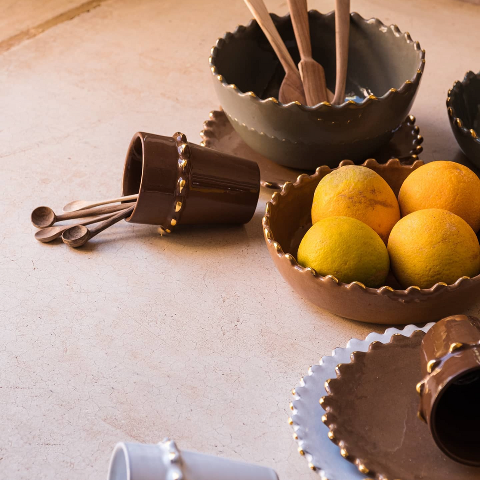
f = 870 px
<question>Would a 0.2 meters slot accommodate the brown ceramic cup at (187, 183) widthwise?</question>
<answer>Yes</answer>
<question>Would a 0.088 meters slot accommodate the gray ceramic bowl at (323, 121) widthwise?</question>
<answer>No</answer>
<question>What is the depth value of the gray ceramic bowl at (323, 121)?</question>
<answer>Approximately 80.7 centimeters</answer>
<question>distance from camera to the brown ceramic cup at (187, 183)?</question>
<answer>Approximately 78.9 centimeters</answer>
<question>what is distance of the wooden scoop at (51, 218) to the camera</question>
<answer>Approximately 84.5 centimeters</answer>
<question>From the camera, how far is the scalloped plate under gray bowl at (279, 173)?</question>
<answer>Approximately 88.5 centimeters</answer>
